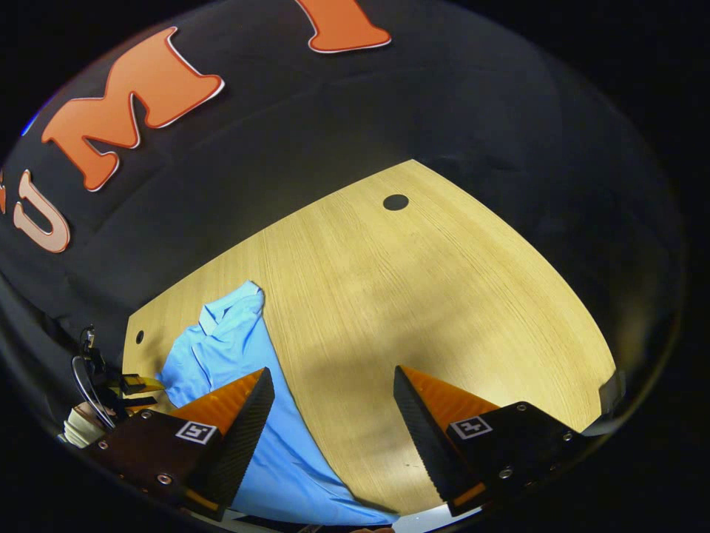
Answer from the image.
Can you see whether point (375, 262) or point (217, 432) is farther from the camera? point (375, 262)
Estimate how far from the lens point (217, 226) is. Give it in cm. 49.7
Are the camera and point (443, 394) separated by more than 14 centimetres? Answer yes or no. No
From where this photo was taken, how far away is point (281, 317)? Give it in cm. 39.1
What depth would a depth sensor at the camera report for point (355, 155)? Give it in cm. 49.5
Compute the depth of point (316, 378) in camera coordinates. Give it in cm. 30.0
What's the 3D distance point (443, 394) to point (281, 317)? Give it in cm. 34.1
Determine the distance from point (355, 155) to point (375, 262). Give it in cm. 30.1
